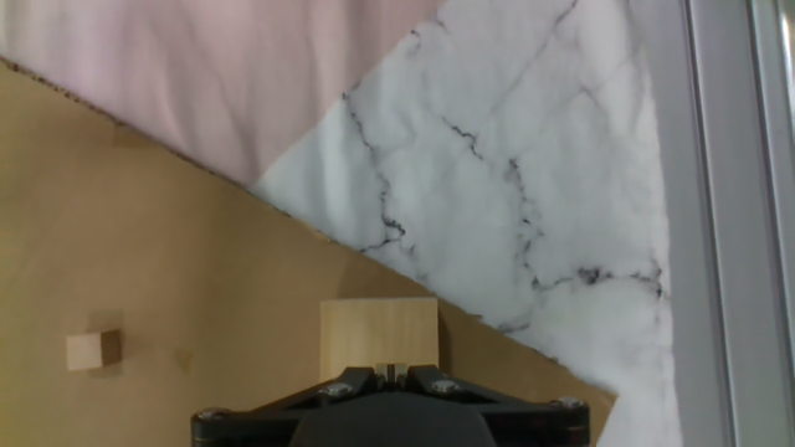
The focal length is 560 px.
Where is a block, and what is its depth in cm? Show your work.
Position in the image: (379, 329)
Edges: (321, 340), (437, 337)
Span in the image = √((437 - 321)² + (340 - 337)²) = 116 px
Physical span ≈ 5.9 cm
Depth = focal length × physical span / span in the image = 560 × 5.9 / 116 = 28.5 cm
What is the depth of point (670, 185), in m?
0.353
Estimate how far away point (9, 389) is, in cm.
33.7
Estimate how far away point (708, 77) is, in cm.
36.0
